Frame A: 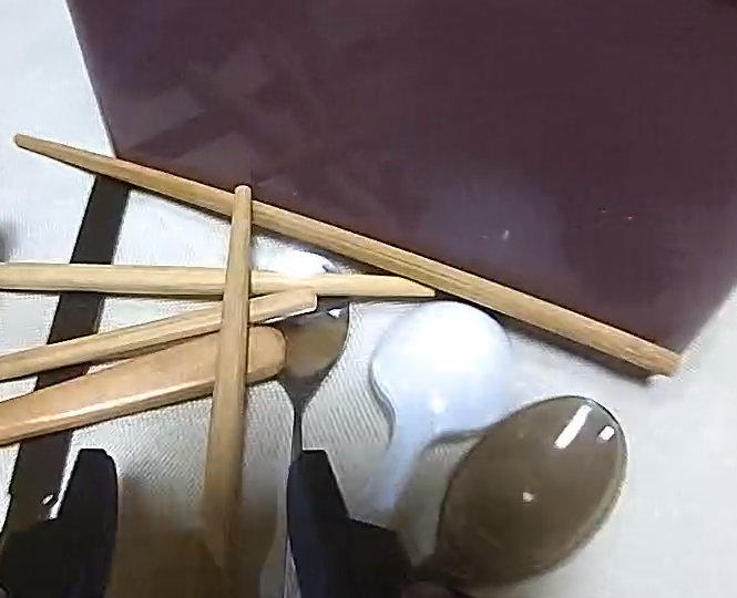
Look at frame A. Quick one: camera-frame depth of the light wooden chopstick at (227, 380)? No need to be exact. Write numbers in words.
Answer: Six inches.
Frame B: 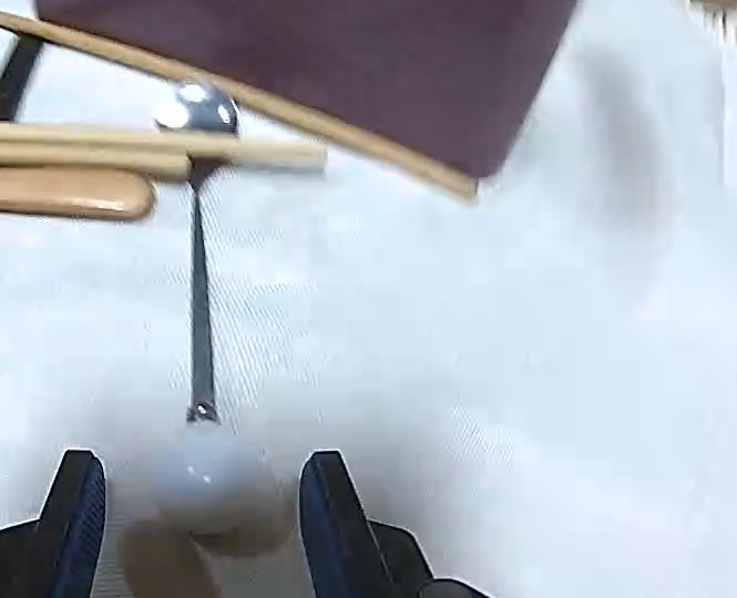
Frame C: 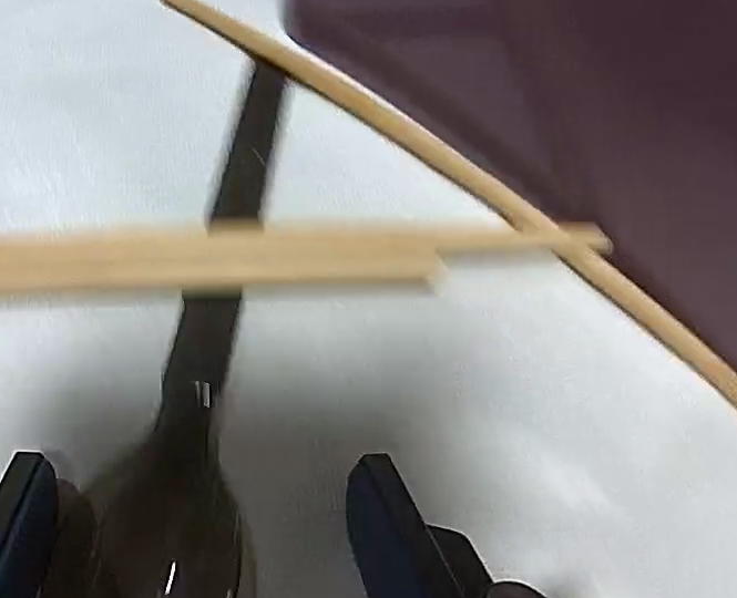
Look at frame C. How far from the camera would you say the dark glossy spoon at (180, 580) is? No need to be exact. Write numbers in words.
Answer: Four inches.
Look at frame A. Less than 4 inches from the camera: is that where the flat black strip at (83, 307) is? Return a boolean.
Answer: False
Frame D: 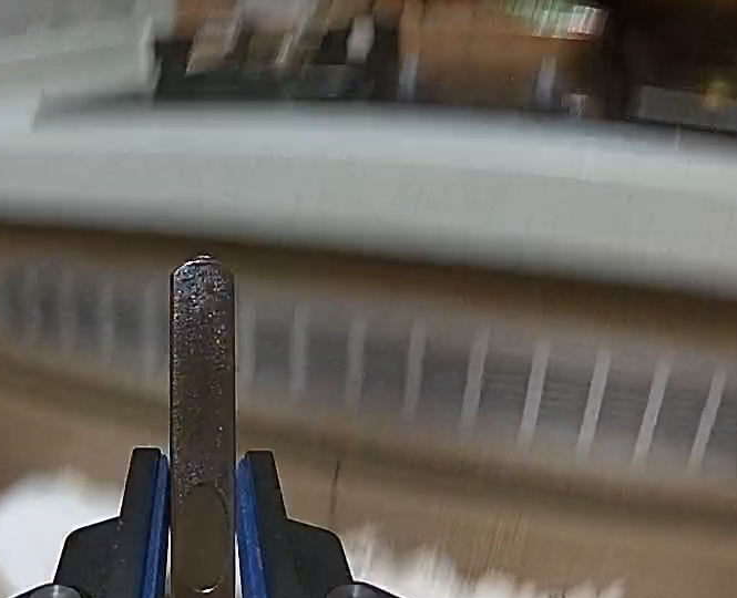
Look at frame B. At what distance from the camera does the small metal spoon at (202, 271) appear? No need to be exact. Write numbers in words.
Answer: Seven inches.
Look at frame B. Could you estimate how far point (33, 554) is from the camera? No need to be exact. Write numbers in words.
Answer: Three inches.
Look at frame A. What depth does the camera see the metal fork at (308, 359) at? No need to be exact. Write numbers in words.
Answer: Six inches.
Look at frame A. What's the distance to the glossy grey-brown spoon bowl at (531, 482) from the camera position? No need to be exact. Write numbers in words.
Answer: Five inches.
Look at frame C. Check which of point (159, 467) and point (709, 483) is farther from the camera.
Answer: Point (709, 483).
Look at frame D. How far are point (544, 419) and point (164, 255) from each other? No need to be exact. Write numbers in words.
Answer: Ten inches.
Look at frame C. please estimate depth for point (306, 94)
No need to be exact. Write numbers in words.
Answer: Seven inches.
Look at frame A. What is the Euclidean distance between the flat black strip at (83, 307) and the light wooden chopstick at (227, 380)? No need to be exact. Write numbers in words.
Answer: Two inches.
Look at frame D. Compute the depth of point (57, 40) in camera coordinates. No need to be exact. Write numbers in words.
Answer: Thirty-one inches.
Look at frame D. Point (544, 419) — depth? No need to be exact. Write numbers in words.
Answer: Sixteen inches.
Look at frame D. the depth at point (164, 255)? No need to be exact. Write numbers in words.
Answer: Seventeen inches.
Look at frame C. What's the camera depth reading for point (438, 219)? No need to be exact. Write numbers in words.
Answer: Seven inches.
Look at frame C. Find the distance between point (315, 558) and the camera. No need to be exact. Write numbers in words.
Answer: Five inches.
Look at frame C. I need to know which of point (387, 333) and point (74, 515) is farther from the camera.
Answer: Point (387, 333).
